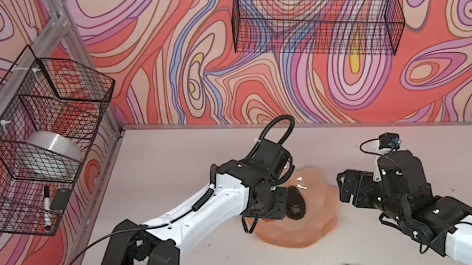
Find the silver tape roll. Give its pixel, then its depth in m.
(54, 142), 0.754 m
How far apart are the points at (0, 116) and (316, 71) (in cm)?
76.4
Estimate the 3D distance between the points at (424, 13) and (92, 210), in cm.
103.7
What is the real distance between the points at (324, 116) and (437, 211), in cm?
71.1
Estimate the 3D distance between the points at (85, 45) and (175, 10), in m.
0.27
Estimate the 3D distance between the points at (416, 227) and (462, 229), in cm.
6.5
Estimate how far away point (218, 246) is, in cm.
96.7
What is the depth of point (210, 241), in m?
0.98
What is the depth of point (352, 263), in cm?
93.5
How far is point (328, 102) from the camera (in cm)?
122.5
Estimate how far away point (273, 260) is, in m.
0.94
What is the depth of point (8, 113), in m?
0.73
